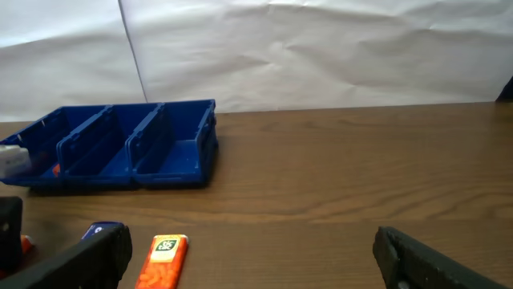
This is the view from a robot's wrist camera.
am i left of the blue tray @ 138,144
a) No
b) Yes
a
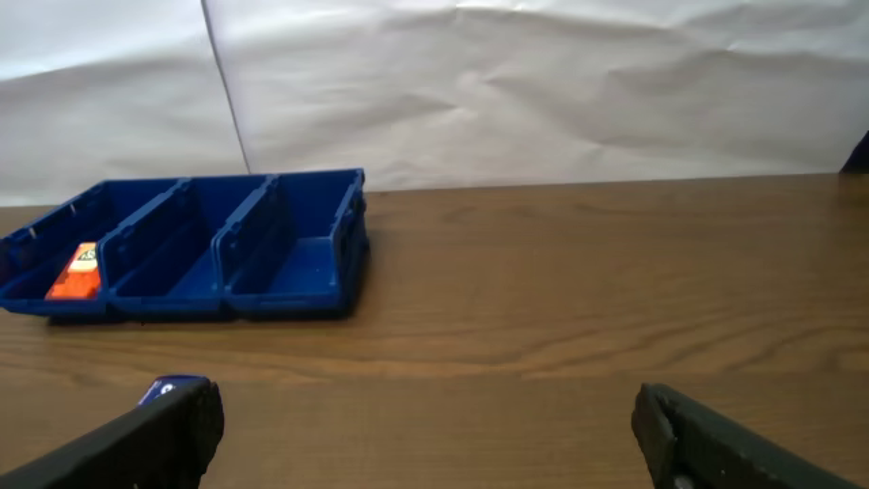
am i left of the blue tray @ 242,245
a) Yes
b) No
b
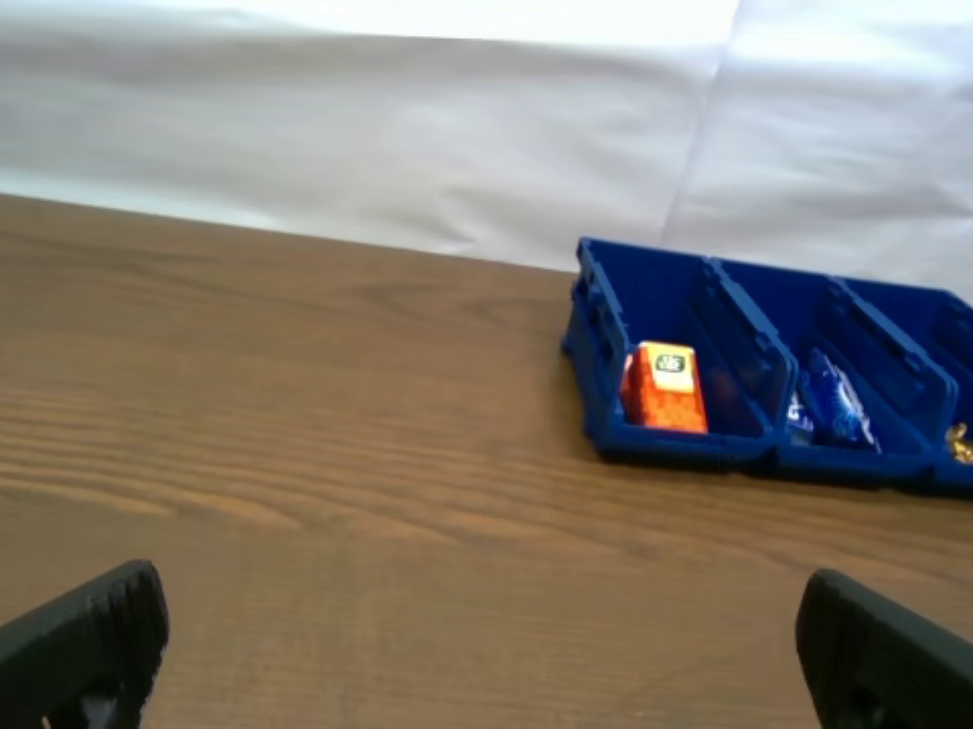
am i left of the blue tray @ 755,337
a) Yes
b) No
a
